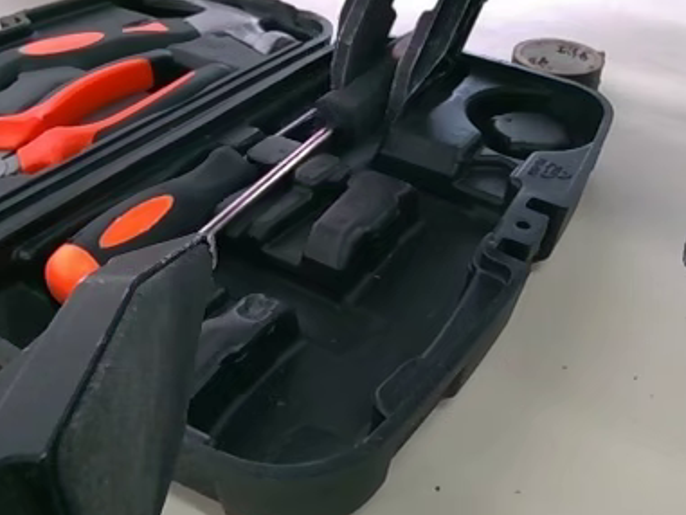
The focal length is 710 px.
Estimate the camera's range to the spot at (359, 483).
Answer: 171 millimetres
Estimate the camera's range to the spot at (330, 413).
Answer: 192 millimetres
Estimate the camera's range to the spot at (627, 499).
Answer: 181 millimetres
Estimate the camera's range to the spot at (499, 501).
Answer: 182 millimetres
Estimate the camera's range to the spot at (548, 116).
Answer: 313 millimetres
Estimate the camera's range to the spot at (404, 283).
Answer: 236 millimetres
